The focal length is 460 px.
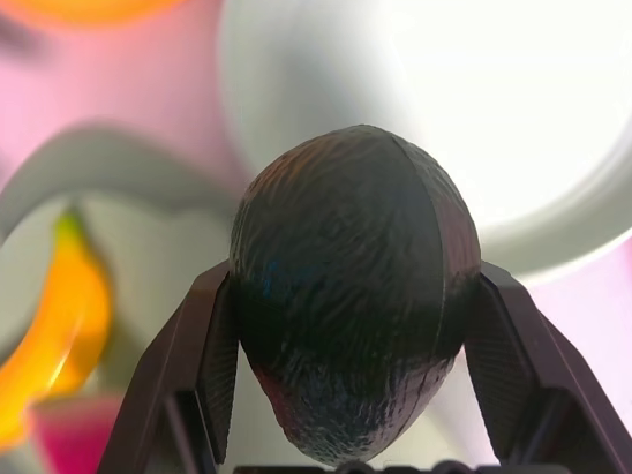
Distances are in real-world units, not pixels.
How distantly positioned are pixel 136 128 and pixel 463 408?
0.698 feet

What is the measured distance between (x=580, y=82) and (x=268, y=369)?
0.552 feet

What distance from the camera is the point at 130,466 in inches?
2.81

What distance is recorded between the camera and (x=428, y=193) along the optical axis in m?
0.100

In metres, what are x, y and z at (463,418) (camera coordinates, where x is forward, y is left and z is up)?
(0.203, -0.066, -0.082)

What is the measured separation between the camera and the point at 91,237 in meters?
0.242

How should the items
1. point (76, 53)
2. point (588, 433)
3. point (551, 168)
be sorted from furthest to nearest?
point (76, 53)
point (551, 168)
point (588, 433)

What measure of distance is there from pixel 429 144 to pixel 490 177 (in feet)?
0.097

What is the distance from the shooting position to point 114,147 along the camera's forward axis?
0.791 feet

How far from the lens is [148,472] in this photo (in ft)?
0.236

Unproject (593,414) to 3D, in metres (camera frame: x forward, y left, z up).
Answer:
(0.079, -0.049, -0.031)

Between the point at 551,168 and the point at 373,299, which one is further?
the point at 551,168

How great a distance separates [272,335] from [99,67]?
20.8 cm

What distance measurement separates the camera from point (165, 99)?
234 millimetres

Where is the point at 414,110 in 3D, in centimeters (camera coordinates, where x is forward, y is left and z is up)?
(20.2, -4.4, 5.6)

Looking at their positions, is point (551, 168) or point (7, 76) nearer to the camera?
point (551, 168)

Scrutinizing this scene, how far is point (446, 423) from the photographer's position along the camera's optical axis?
0.672 feet

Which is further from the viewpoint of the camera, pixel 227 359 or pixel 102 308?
pixel 102 308

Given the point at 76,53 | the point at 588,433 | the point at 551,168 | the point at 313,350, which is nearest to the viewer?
the point at 588,433

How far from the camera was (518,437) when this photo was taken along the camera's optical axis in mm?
93

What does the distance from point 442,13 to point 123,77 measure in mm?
163

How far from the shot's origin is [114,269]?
0.792 feet

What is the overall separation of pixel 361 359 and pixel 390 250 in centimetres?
2.5
